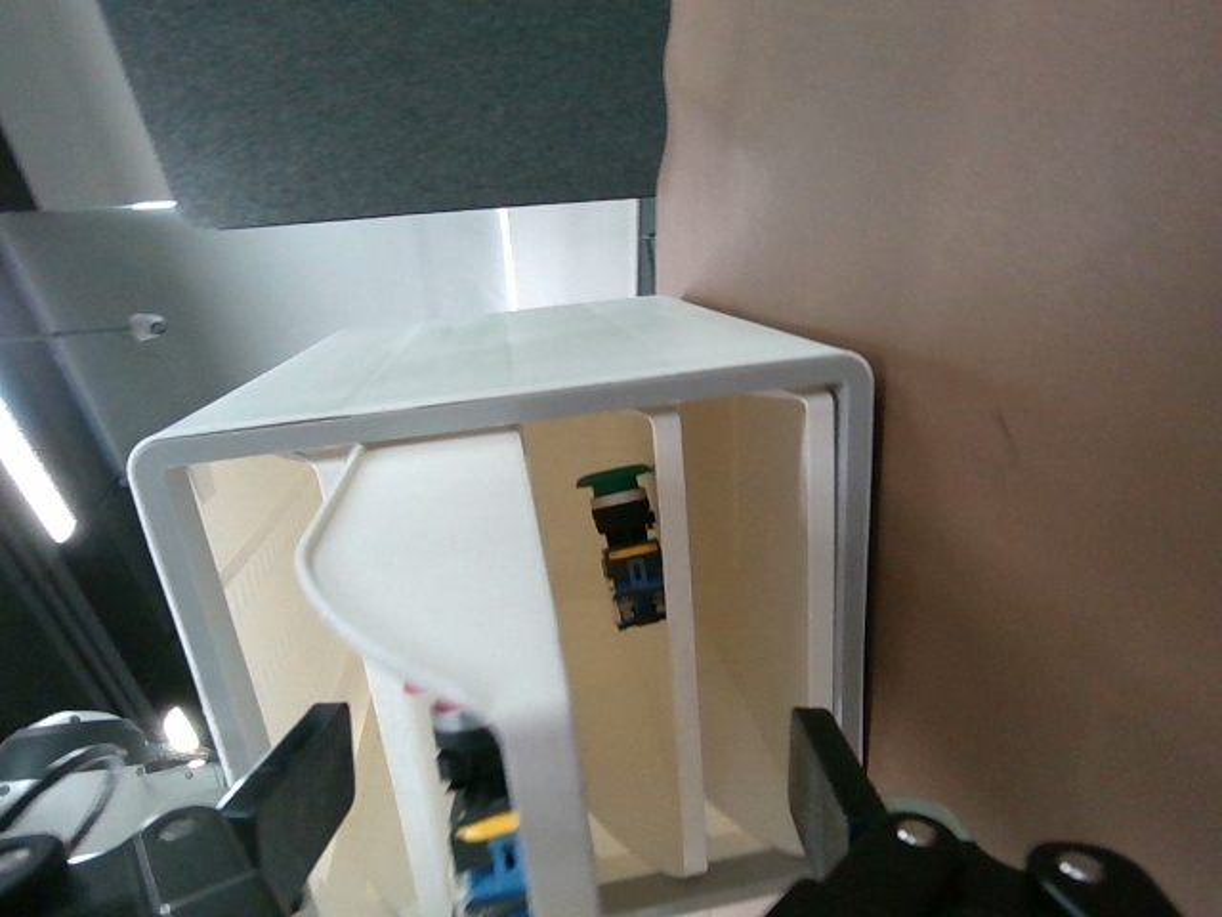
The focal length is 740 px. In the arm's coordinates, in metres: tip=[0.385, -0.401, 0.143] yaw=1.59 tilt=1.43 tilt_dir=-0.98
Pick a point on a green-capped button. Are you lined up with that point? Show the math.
Green-capped button: pixel (623, 545)
Where the gripper would land, going straight down: (1161, 643)
Error right in the picture ≈ -0.167 m
Error up in the picture ≈ -0.100 m (measured parallel to the ground, though from here the point appears above the landing spot)
Picture right, in the arm's axes = (cos(yaw), sin(yaw)) = (cos(1.59), sin(1.59)) = (-0.019, 1.000)
Picture up, in the arm's axes = (-sin(yaw), cos(yaw)) = (-1.000, -0.019)
Move = error right * picture right + error up * picture up = -0.167 * (-0.019, 1.000) + (-0.100) * (-1.000, -0.019) = (0.103, -0.165) m
Goal = tip + move = (0.385, -0.401) + (0.103, -0.165) = (0.488, -0.566) m
Distance to move = sqrt(0.103^2 + (-0.165)^2) = 0.195 m
Lined up (within 0.02 m)? 0.195 >= 0.02, so no
